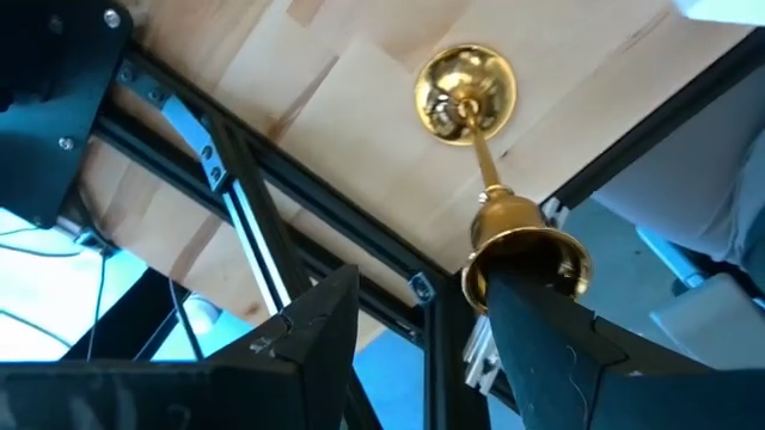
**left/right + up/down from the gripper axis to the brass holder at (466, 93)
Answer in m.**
It's 0.04 m to the right and 0.05 m up in the gripper's frame.

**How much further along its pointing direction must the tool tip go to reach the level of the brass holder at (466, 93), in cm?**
17 cm in the pointing direction.

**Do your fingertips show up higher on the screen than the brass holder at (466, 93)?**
No.

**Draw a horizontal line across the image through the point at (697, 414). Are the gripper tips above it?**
Yes.

